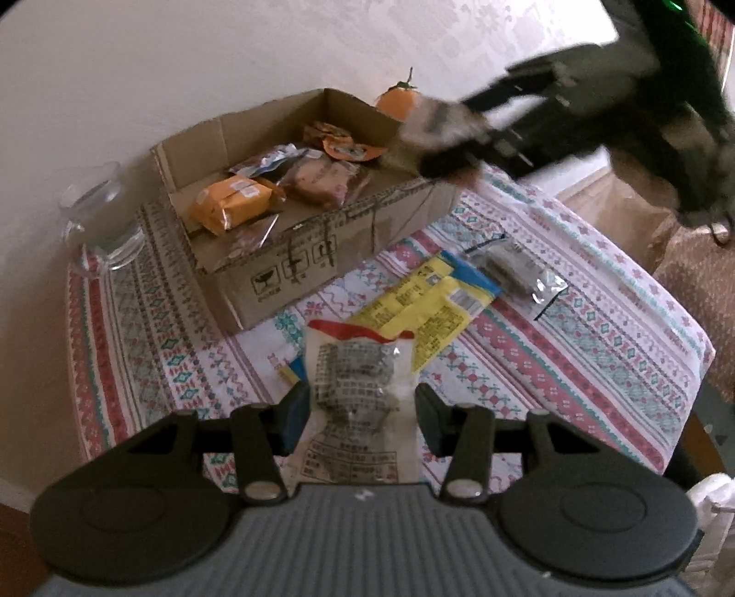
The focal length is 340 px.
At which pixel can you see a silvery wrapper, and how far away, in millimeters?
[271,161], 332 millimeters

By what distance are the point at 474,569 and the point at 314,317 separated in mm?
238

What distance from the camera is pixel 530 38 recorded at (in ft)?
1.776

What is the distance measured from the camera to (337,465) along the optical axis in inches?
5.25

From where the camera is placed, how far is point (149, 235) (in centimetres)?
33.3

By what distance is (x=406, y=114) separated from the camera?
1.365 ft

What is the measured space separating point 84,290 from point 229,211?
0.198 m

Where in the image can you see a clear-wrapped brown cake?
(319,182)

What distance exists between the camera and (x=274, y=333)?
0.847 ft

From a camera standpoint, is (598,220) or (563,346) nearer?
(563,346)

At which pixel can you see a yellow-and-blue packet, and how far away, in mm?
(427, 303), 260 mm

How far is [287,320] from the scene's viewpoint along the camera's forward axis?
0.871 feet

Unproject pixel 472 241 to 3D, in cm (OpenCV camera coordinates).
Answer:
(10.7, -6.6, 31.8)

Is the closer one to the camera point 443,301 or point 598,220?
point 443,301

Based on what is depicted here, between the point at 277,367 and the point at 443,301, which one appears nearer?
the point at 277,367

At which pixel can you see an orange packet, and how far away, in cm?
(232, 202), 28.0 cm

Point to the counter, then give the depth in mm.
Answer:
(597, 349), 245 mm

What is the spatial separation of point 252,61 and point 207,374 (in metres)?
0.363

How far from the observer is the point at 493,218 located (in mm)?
344

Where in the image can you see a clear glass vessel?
(101, 221)

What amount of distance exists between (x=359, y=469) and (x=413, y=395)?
40mm

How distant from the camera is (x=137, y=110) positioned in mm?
276

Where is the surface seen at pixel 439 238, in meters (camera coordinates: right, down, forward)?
(0.075, -0.069, 0.324)
